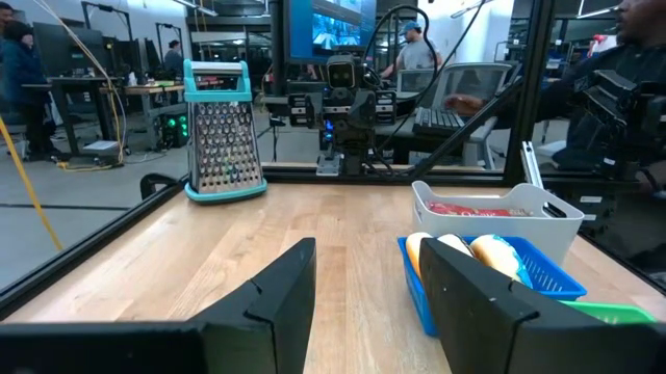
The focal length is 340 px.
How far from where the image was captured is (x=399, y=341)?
0.33m

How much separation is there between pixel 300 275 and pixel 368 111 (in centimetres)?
50.9

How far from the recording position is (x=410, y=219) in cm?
59.4

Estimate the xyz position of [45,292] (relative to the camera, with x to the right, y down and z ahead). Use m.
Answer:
(-0.340, 0.119, 0.390)

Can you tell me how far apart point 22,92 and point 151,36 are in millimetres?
1601

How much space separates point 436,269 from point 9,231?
325.8 cm

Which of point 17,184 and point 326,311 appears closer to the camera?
point 326,311

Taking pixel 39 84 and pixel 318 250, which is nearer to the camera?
pixel 318 250

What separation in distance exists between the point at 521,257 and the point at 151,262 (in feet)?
1.56

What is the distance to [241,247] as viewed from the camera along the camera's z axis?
0.49 meters

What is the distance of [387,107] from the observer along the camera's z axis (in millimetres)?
567

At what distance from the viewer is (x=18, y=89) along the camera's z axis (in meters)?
3.70

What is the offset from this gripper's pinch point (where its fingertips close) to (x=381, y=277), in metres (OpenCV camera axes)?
(0.048, 0.092, 0.318)

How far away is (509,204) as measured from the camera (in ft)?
1.75

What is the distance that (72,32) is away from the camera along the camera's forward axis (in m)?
3.65

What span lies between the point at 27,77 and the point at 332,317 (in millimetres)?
4990

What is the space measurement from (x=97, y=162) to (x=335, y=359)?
14.989ft

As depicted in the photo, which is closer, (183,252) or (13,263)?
(183,252)

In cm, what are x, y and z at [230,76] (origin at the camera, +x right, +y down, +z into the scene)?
(-19.7, -21.4, 62.8)

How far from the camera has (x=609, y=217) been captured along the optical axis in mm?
771

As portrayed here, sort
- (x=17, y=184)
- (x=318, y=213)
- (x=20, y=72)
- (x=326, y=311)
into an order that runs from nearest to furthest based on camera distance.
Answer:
(x=326, y=311)
(x=318, y=213)
(x=17, y=184)
(x=20, y=72)

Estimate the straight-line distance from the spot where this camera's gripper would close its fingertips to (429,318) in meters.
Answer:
0.25

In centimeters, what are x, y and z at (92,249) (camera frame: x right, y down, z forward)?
(-34.3, 8.4, 46.9)

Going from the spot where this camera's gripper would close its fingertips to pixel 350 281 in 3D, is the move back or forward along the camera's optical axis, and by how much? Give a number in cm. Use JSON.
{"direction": "forward", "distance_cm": 31.3}

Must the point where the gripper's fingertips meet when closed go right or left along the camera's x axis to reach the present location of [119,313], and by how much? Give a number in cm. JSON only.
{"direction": "left", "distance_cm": 24.4}

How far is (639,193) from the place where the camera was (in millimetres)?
770

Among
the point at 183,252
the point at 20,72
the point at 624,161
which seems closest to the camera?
the point at 183,252
